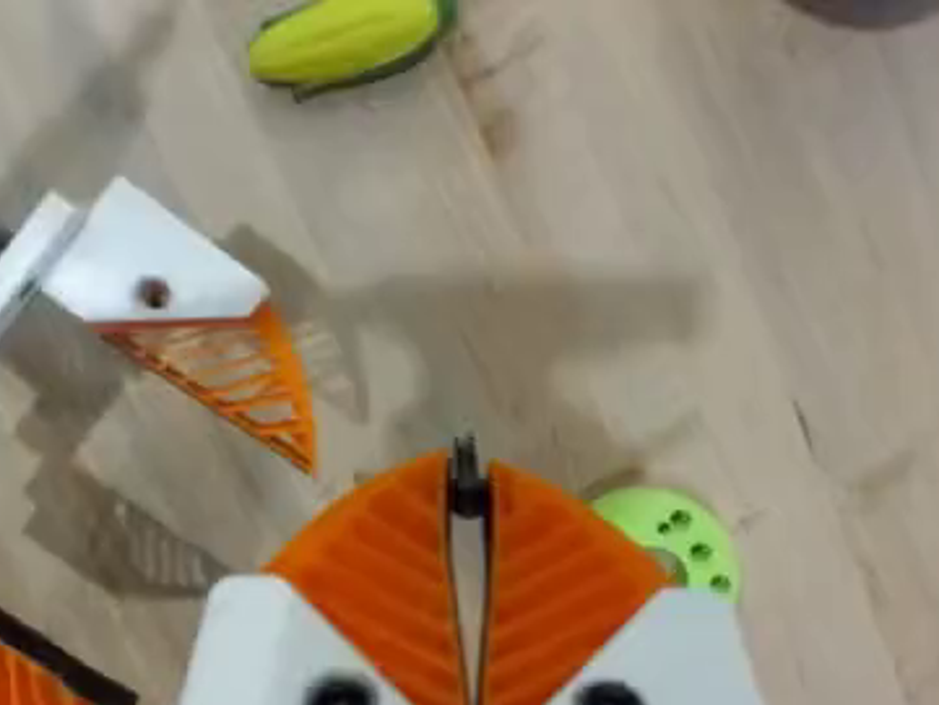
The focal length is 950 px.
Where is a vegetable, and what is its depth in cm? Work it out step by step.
Position in the image: (347, 40)
Endpoints: (248, 50), (433, 50)
Apparent span = 433 − 248 = 185 px
Actual span ≈ 8.0 cm
Depth = focal length × actual span / apparent span = 950 × 8.0 / 185 = 41.1 cm
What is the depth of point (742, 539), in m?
0.472
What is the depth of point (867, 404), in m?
0.462
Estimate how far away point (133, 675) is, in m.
0.473
